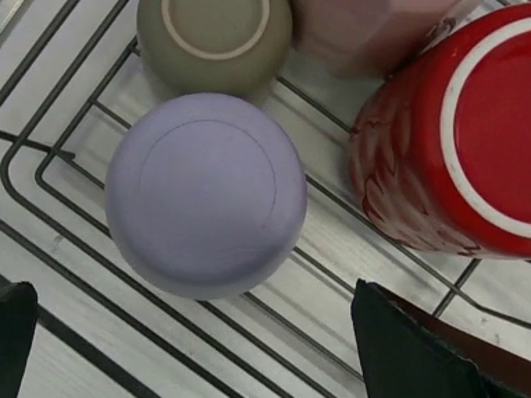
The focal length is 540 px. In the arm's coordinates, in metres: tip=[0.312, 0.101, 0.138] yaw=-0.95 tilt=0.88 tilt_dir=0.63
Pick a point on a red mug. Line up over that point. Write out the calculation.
Red mug: at (508, 144)
Spot straight below the gripper: (201, 293)
Gap right in the picture ~ 0.099 m
Gap up in the picture ~ 0.054 m
Picture right, in the arm's axes = (cos(yaw), sin(yaw)) = (cos(-0.95), sin(-0.95)) = (0.582, -0.813)
Picture up, in the arm's axes = (-sin(yaw), cos(yaw)) = (0.813, 0.582)
Move = gap right * picture right + gap up * picture up = 0.099 * (0.582, -0.813) + 0.054 * (0.813, 0.582) = (0.102, -0.049) m
New position = tip + move = (0.312, 0.101) + (0.102, -0.049) = (0.414, 0.052) m
Length of the move = sqrt(0.102**2 + (-0.049)**2) = 0.113 m
Lined up before moving (within 0.02 m)? 0.113 >= 0.02, so no
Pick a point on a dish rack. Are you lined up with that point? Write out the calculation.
Dish rack: at (29, 84)
Spot straight below the gripper: (201, 293)
Gap right in the picture ~ -0.089 m
Gap up in the picture ~ 0.107 m
Picture right, in the arm's axes = (cos(yaw), sin(yaw)) = (cos(-0.95), sin(-0.95)) = (0.582, -0.813)
Picture up, in the arm's axes = (-sin(yaw), cos(yaw)) = (0.813, 0.582)
Move = gap right * picture right + gap up * picture up = -0.089 * (0.582, -0.813) + 0.107 * (0.813, 0.582) = (0.035, 0.135) m
New position = tip + move = (0.312, 0.101) + (0.035, 0.135) = (0.347, 0.236) m
Length of the move = sqrt(0.035**2 + 0.135**2) = 0.139 m
Lined up (within 0.02 m)? 0.139 >= 0.02, so no
